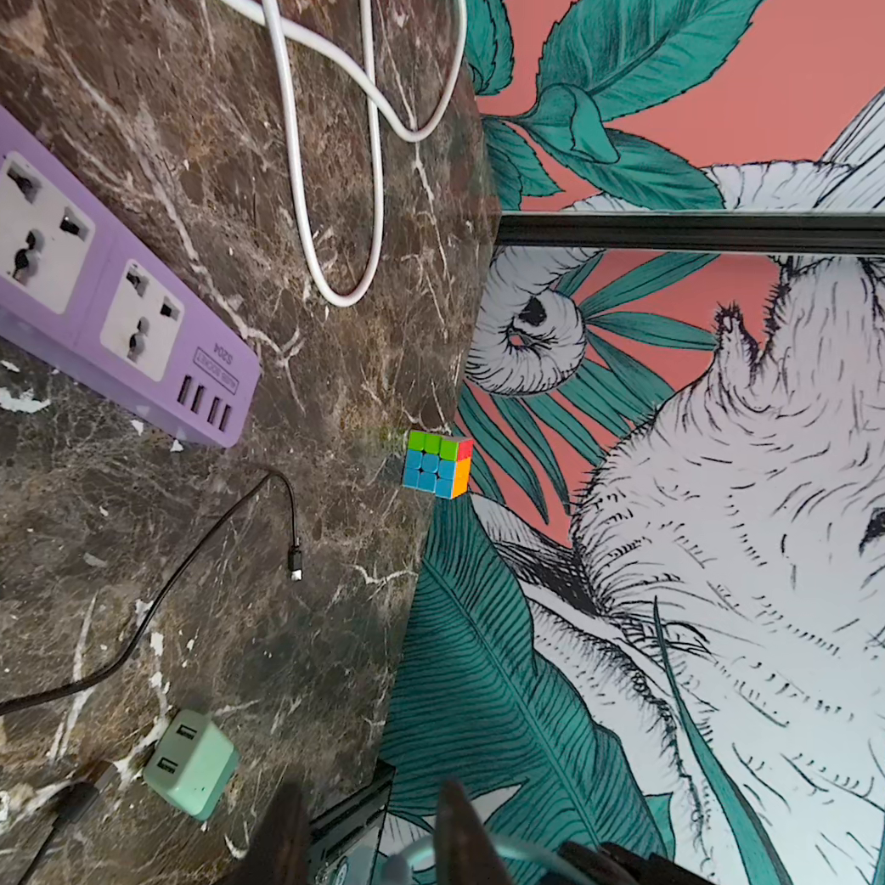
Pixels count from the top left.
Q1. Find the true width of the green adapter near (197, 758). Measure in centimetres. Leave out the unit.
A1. 4.7

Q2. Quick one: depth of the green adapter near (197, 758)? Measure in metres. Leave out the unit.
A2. 0.316

